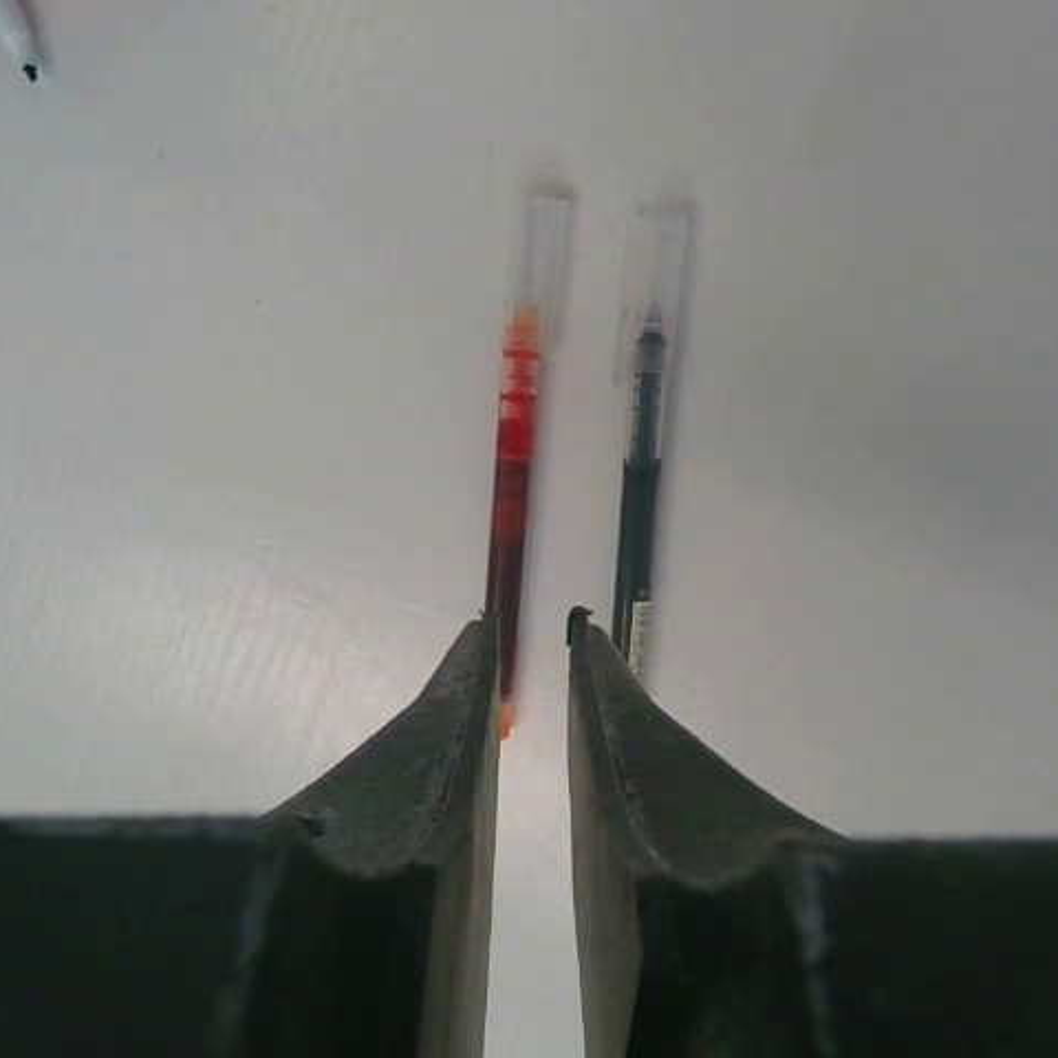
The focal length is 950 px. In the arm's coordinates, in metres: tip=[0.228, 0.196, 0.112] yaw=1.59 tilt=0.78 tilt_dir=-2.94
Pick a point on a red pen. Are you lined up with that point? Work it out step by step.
Red pen: pixel (512, 472)
Where the gripper would land if it went straight down: (609, 542)
Offset right in the image ≈ -0.026 m
Offset up in the image ≈ 0.019 m
Image right, in the arm's axes = (cos(yaw), sin(yaw)) = (cos(1.59), sin(1.59)) = (-0.019, 1.000)
Image up, in the arm's axes = (-sin(yaw), cos(yaw)) = (-1.000, -0.019)
Move = offset right · image right + offset up · image up = -0.026 · (-0.019, 1.000) + 0.019 · (-1.000, -0.019) = (-0.019, -0.026) m
New position = tip + move = (0.228, 0.196) + (-0.019, -0.026) = (0.209, 0.170) m
Distance to move = √((-0.019)² + (-0.026)²) = 0.032 m
Lined up (within 0.02 m)? 0.032 ≥ 0.02, so no
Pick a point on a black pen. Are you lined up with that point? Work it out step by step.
Black pen: pixel (635, 488)
Where the gripper would land if it went straight down: (609, 542)
Offset right in the image ≈ 0.007 m
Offset up in the image ≈ 0.015 m
Image right, in the arm's axes = (cos(yaw), sin(yaw)) = (cos(1.59), sin(1.59)) = (-0.019, 1.000)
Image up, in the arm's axes = (-sin(yaw), cos(yaw)) = (-1.000, -0.019)
Move = offset right · image right + offset up · image up = 0.007 · (-0.019, 1.000) + 0.015 · (-1.000, -0.019) = (-0.015, 0.007) m
New position = tip + move = (0.228, 0.196) + (-0.015, 0.007) = (0.213, 0.203) m
Distance to move = √((-0.015)² + 0.007²) = 0.017 m
Lined up (within 0.02 m)? 0.017 < 0.02, so yes
